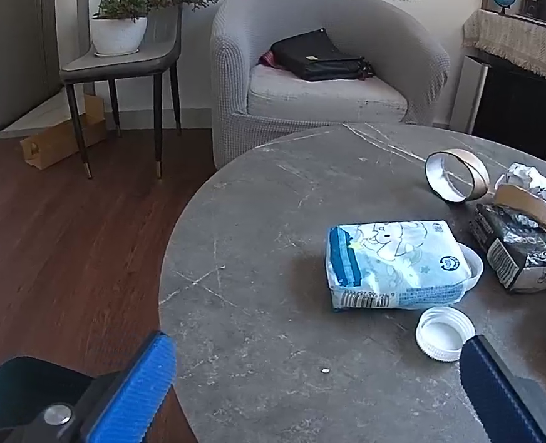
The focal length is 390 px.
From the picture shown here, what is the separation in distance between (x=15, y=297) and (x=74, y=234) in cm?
28.8

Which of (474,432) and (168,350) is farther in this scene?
(474,432)

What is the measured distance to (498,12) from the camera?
4.265 ft

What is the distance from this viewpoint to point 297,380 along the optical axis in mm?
165

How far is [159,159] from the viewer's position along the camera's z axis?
1.33 metres

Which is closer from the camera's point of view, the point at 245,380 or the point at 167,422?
the point at 245,380

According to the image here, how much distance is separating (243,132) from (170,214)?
0.34 m

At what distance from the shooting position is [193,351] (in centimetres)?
17.7

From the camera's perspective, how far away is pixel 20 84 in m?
1.98

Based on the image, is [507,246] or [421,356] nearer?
[421,356]

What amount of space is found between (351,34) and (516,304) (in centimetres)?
135.2

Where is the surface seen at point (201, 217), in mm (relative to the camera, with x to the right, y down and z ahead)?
(-51, -3, 269)

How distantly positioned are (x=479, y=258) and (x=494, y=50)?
150.4 centimetres

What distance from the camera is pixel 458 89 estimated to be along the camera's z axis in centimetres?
153.1

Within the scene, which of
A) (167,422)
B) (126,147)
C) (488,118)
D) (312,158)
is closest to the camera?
(312,158)

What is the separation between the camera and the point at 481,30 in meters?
1.36

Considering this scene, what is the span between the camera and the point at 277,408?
0.15 metres

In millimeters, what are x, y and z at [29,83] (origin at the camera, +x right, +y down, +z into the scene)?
(-1641, -911, 2071)

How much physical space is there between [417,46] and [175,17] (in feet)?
3.03

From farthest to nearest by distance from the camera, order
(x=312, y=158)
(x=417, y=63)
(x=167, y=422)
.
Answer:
(x=417, y=63) > (x=167, y=422) > (x=312, y=158)

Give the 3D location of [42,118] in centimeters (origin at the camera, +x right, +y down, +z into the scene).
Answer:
(-140.5, -61.8, 196.3)

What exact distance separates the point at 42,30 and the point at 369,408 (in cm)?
286.3

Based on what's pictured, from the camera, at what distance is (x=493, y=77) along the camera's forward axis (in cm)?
130.5
